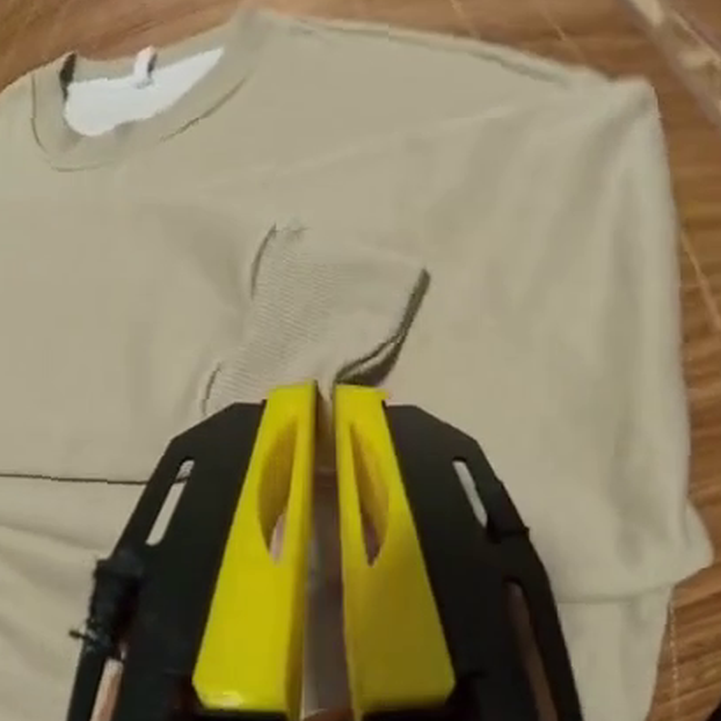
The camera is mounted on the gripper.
range delta pixel (x=303, y=20) minus pixel (x=530, y=106) ... 0.066 m
measured depth of pixel (x=426, y=375) ... 0.207 m
Euclidean pixel (x=11, y=80)–pixel (x=51, y=88) ... 0.132 m
depth reading for pixel (x=11, y=80) ... 0.389 m
depth of pixel (x=51, y=88) ... 0.334 m
pixel (x=102, y=510) distance from pixel (x=470, y=90) ... 0.303 m
camera range to pixel (x=102, y=510) ... 0.201 m
